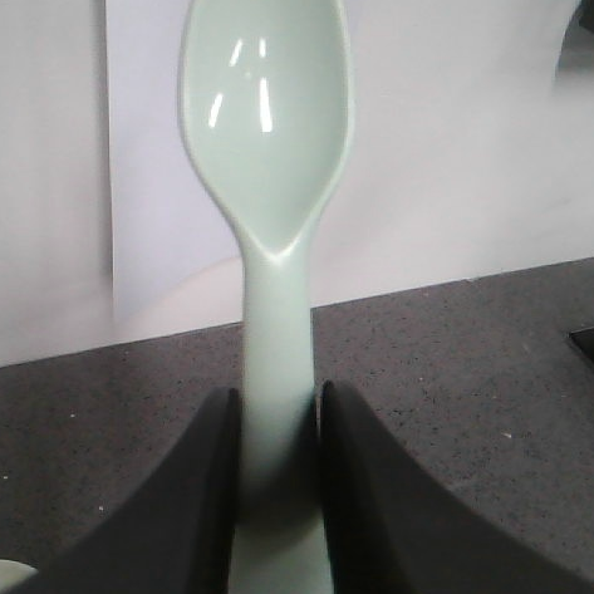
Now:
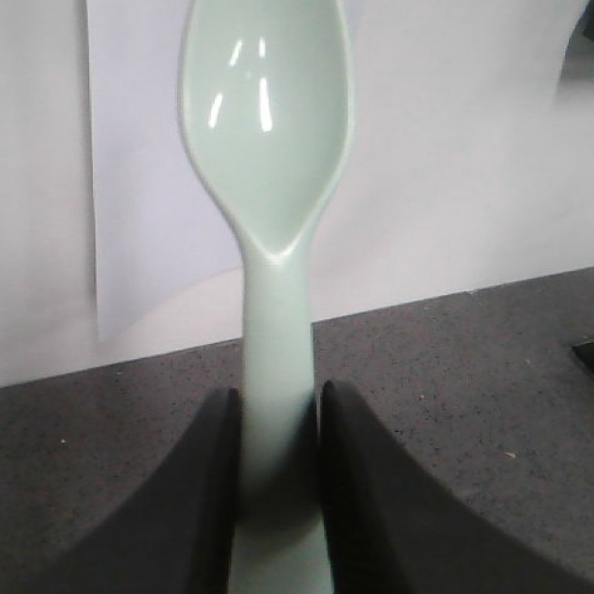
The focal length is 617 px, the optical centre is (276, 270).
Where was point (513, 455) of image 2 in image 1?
[508, 435]
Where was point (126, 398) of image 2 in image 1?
[133, 377]
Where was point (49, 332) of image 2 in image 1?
[60, 310]
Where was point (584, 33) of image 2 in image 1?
[580, 22]
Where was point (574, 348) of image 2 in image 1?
[571, 335]
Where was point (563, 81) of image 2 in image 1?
[560, 71]
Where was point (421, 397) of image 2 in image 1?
[420, 379]
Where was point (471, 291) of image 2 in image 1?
[471, 279]
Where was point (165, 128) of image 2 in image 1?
[173, 110]
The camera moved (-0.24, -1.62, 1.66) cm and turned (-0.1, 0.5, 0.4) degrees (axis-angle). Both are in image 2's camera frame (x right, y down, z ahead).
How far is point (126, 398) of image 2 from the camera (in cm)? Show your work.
In image 1: (133, 377)
Lens distortion: small
Corrected for the turn = (133, 377) rotated by (0.1, -0.5, -0.4) degrees = (128, 377)
Disparity in y = 377 - 398 = -21 px
Pixels from centre = 377 - 270 = 107 px
Depth = (focal length * move down - pixels from centre * move ahead) / disparity = (617 * (-1.62) - 107 * 1.66) / (-21) = (-999.54 - 177.62) / (-21) = -1177.16 / (-21) = 56.1 cm
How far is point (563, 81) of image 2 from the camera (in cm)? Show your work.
In image 1: (560, 71)
Lens distortion: small
Corrected for the turn = (560, 71) rotated by (0.1, -0.5, -0.4) degrees = (552, 69)
Disparity in y = 69 - 81 = -12 px
Pixels from centre = 69 - 270 = -201 px
Depth = (focal length * move down - pixels from centre * move ahead) / disparity = (617 * (-1.62) - (-201) * 1.66) / (-12) = (-999.54 - (-333.66)) / (-12) = -665.88 / (-12) = 55.5 cm
